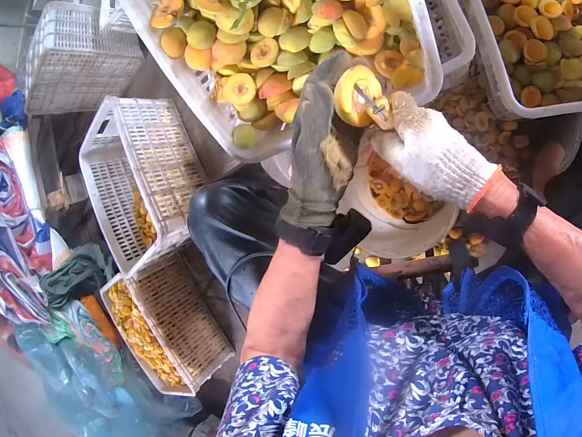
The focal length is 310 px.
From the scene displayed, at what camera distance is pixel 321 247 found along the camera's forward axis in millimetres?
320

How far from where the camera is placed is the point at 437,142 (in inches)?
9.26

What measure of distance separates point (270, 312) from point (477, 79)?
622mm

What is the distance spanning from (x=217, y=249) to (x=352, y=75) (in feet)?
0.954

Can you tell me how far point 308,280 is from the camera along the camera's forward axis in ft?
1.115

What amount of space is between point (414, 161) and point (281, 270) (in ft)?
0.581

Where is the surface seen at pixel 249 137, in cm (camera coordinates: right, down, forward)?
(-7.3, -13.2, 49.5)

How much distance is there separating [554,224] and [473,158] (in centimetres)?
10.2

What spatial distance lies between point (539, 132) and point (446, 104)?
0.242 metres

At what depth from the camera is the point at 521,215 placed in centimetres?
21.0

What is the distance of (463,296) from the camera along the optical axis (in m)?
0.341

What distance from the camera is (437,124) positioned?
243 mm

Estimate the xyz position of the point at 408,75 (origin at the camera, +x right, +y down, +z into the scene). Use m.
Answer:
(0.148, -0.192, 0.355)

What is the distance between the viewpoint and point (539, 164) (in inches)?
19.45

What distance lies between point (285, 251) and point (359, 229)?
0.090 m

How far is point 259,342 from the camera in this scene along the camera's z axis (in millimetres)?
341

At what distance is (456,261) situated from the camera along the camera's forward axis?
43.3 centimetres

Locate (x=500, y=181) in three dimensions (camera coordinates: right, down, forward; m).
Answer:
(0.181, -0.033, 0.222)
